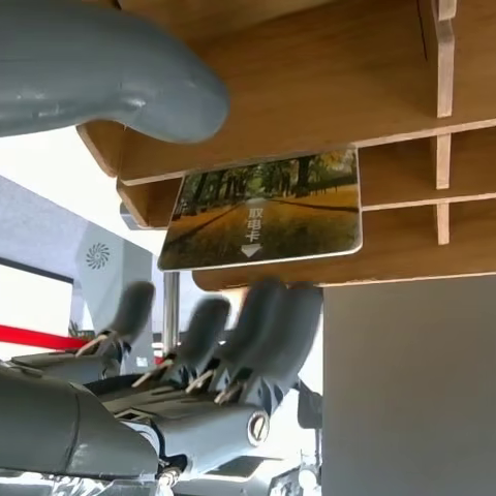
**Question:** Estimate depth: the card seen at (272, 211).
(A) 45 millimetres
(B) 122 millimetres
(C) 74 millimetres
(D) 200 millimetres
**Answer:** (B)

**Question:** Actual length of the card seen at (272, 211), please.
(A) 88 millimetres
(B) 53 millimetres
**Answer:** (B)

